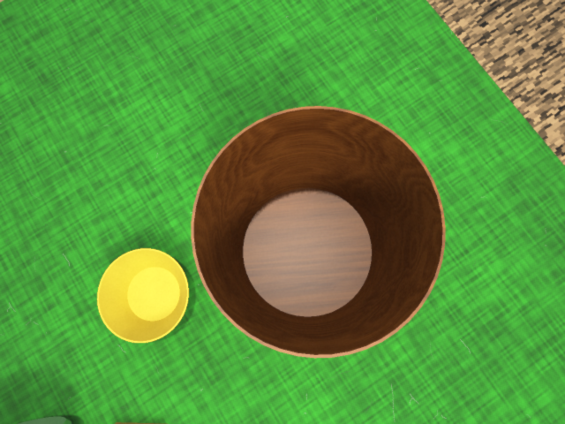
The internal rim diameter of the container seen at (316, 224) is 12.6 cm.
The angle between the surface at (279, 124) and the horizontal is 90°.
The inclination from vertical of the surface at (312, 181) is 1°.
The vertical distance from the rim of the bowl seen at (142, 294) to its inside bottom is 2.6 cm.
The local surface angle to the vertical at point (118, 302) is 29°.
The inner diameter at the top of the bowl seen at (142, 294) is 7.8 cm.
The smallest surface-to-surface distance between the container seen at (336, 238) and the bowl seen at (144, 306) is 4.7 cm.
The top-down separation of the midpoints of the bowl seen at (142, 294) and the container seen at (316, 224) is 15.0 cm.
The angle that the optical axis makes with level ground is 80°.
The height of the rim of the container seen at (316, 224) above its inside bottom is 17.1 cm.
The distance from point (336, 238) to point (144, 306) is 19.1 cm.
